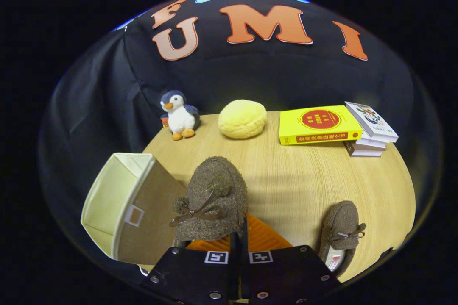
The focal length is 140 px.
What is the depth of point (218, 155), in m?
0.452
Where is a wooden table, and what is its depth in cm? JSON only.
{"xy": [303, 182], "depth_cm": 32.6}
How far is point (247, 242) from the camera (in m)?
0.082
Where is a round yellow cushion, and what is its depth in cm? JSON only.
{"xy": [242, 119], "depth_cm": 42.0}
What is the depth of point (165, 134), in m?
0.615
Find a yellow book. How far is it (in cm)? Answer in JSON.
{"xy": [318, 125], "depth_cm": 37.8}
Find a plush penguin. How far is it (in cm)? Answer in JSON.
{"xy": [178, 114], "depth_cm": 50.1}
